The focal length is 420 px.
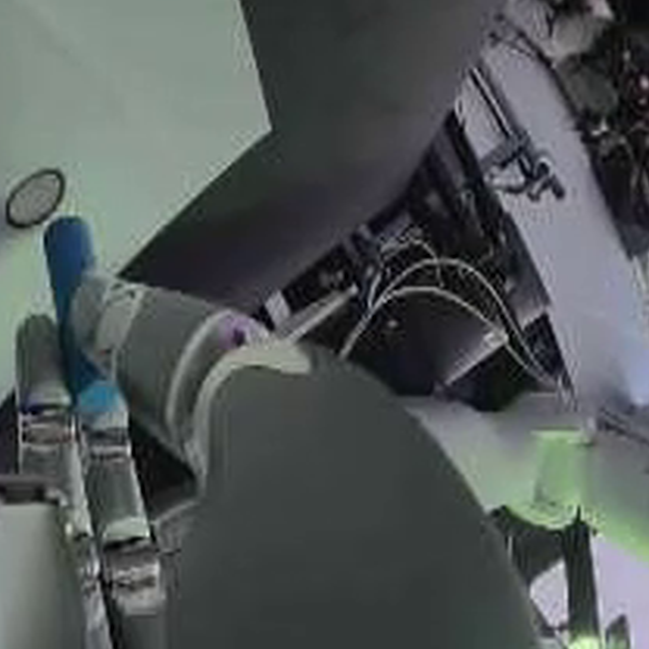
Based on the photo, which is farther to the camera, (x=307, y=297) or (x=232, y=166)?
(x=307, y=297)

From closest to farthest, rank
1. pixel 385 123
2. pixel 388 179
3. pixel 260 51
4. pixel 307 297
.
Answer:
1. pixel 260 51
2. pixel 385 123
3. pixel 388 179
4. pixel 307 297

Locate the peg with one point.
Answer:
(70,254)

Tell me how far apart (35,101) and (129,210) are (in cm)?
7.9

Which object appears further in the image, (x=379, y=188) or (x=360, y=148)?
(x=379, y=188)

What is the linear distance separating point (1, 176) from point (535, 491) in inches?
21.00

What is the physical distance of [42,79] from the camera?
88 mm

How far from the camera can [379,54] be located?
231 mm

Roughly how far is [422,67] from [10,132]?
26.6 centimetres

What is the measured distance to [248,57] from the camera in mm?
154

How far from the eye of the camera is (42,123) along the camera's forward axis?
97 millimetres

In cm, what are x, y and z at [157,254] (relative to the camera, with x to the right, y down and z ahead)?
(-9.2, -3.5, 22.9)

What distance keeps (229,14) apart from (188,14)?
0.017 m

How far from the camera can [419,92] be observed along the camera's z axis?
1.060ft

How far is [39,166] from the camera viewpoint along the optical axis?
10.6 cm

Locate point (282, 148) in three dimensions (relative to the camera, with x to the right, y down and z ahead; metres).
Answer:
(-0.021, -0.083, 0.245)

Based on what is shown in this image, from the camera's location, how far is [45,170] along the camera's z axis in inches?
4.28

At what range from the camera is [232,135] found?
0.190 m
